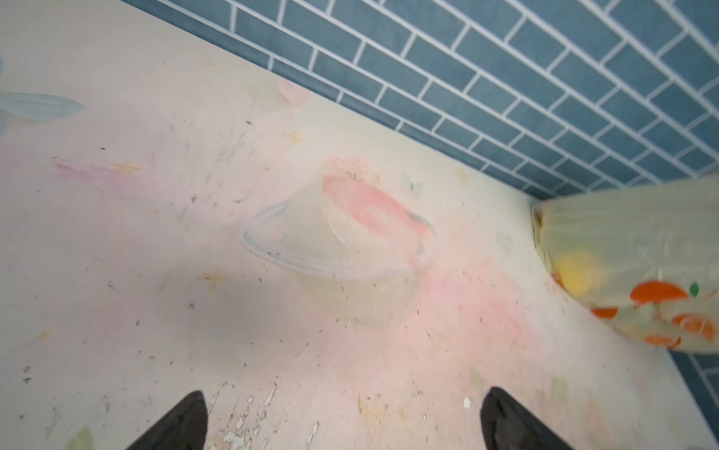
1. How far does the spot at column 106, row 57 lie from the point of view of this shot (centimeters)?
It's about 30.9 centimeters away.
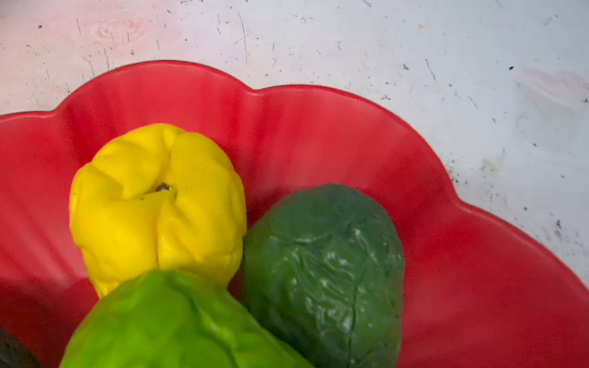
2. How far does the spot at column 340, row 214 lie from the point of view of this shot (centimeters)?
It's about 13.6 centimeters away.
